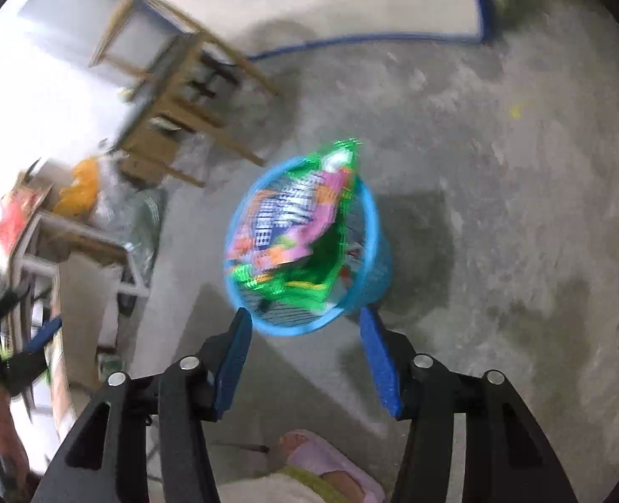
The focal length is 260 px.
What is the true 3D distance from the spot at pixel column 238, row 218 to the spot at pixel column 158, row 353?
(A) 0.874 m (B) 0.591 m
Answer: A
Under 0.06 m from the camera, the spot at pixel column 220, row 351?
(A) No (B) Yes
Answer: A
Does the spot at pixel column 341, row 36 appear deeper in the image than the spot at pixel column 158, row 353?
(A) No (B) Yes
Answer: A
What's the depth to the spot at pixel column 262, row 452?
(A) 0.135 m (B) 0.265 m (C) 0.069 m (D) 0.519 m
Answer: D
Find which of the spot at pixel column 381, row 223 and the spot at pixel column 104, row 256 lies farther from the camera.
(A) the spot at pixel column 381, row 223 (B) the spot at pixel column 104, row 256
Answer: B
